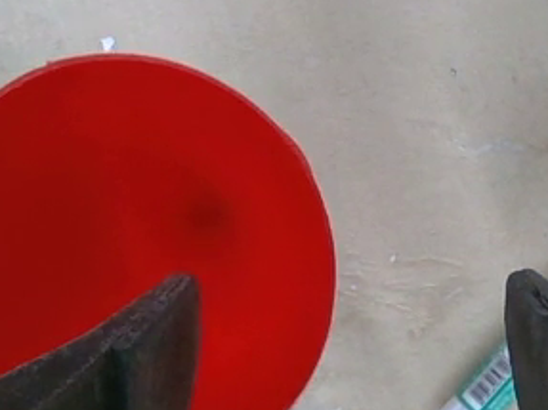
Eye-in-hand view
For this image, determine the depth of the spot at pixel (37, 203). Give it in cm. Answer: Its depth is about 17.8 centimetres.
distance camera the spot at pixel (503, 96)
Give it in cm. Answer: 29.9 centimetres.
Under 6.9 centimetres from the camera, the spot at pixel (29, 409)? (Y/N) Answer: N.
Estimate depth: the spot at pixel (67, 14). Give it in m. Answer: Estimated at 0.312 metres.
